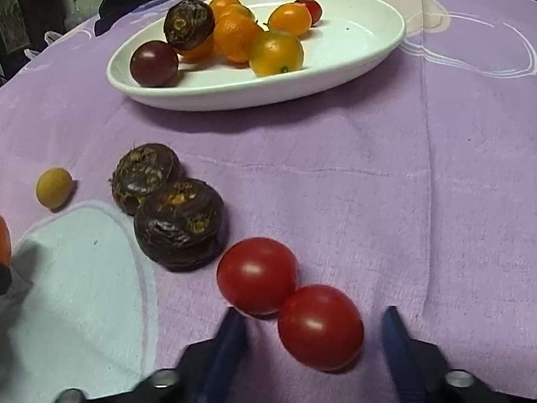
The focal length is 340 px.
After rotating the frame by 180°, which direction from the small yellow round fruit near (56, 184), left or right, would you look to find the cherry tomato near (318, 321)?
Left.
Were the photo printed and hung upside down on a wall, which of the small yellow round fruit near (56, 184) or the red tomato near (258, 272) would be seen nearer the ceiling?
The red tomato.
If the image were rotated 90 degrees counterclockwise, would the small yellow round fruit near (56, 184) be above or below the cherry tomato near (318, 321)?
Below.
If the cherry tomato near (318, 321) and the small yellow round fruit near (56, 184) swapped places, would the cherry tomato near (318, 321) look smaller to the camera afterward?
Yes.
